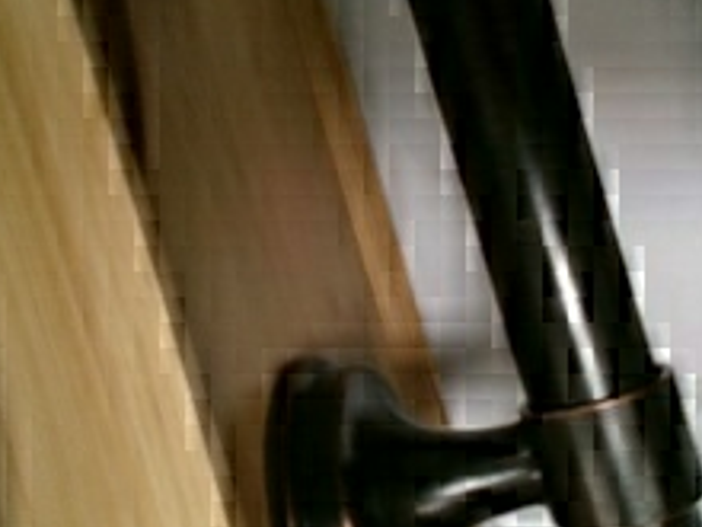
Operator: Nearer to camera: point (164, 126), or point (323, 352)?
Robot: point (164, 126)
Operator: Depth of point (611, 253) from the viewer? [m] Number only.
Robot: 0.144
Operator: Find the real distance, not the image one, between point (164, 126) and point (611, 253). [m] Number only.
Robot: 0.067
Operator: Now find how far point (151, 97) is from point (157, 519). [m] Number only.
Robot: 0.054
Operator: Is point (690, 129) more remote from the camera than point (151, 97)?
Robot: Yes
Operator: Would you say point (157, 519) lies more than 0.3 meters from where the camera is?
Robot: No
